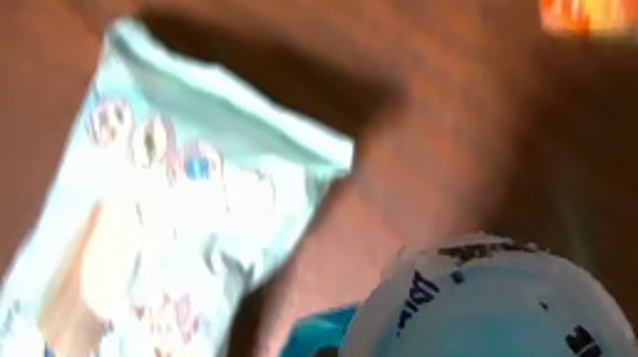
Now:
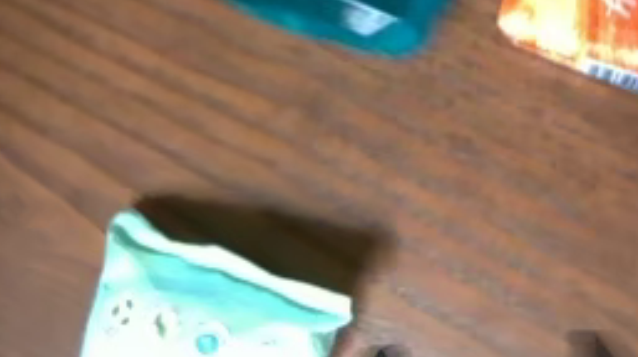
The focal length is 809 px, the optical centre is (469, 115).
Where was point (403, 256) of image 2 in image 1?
[412, 117]
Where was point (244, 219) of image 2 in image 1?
[252, 49]
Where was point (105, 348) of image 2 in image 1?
[89, 155]
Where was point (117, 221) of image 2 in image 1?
[117, 29]
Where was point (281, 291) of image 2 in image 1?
[281, 127]
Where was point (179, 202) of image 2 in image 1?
[185, 20]
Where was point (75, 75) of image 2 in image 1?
out of view
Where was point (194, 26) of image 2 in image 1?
out of view
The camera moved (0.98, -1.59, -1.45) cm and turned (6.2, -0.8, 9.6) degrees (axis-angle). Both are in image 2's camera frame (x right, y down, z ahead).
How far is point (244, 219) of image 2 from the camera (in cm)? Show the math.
Match in image 1: (252, 49)
Lens distortion: small
Without the rotation = (252, 49) rotated by (-6.2, 0.8, -9.6) degrees = (264, 172)
Disparity in y = 172 - 219 = -47 px
Pixels from centre = 172 - 115 = 57 px
Depth = (focal length · move down - pixels from centre · move ahead) / disparity = (809 · (-1.59) - 57 · (-1.45)) / (-47) = (-1286.31 - (-82.65)) / (-47) = -1203.66 / (-47) = 25.6 cm
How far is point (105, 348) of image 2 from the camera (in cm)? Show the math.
Match in image 1: (89, 155)
Lens distortion: small
Without the rotation = (89, 155) rotated by (-6.2, 0.8, -9.6) degrees = (116, 305)
Disparity in y = 305 - 348 = -43 px
Pixels from centre = 305 - 115 = 190 px
Depth = (focal length · move down - pixels from centre · move ahead) / disparity = (809 · (-1.59) - 190 · (-1.45)) / (-43) = (-1286.31 - (-275.5)) / (-43) = -1010.81 / (-43) = 23.5 cm
